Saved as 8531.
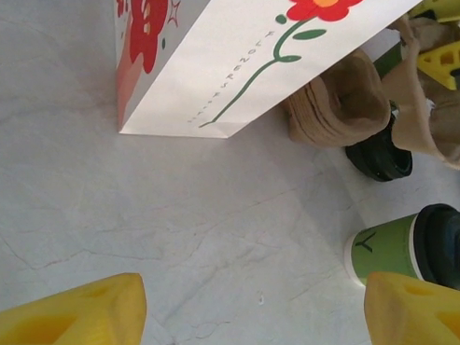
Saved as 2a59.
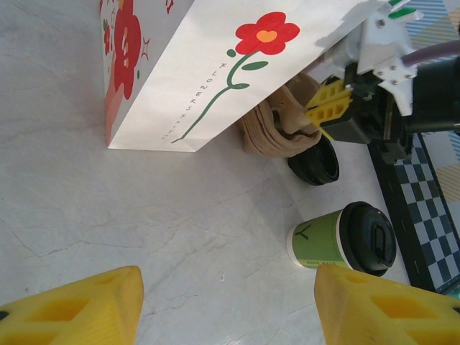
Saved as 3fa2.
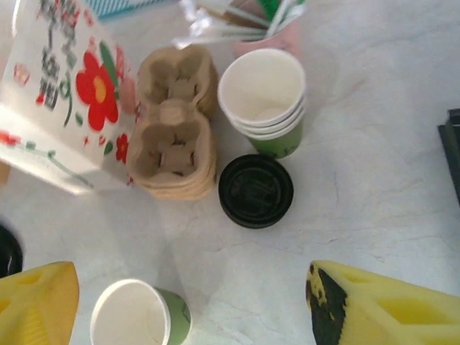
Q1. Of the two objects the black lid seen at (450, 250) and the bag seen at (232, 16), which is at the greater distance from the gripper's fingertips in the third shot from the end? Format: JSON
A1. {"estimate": "black lid"}

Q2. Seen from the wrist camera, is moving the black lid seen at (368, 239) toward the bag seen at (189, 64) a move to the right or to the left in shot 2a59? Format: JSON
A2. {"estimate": "left"}

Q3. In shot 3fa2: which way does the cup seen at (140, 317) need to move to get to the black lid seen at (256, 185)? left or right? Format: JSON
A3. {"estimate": "right"}

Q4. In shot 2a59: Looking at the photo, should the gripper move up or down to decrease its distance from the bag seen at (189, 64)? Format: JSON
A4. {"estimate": "up"}

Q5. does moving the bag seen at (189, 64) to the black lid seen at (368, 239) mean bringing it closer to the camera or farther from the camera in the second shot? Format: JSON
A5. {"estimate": "farther"}

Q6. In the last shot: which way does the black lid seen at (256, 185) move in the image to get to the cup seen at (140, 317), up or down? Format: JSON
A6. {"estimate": "down"}

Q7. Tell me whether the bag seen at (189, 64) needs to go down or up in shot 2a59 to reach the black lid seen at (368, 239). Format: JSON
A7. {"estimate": "down"}

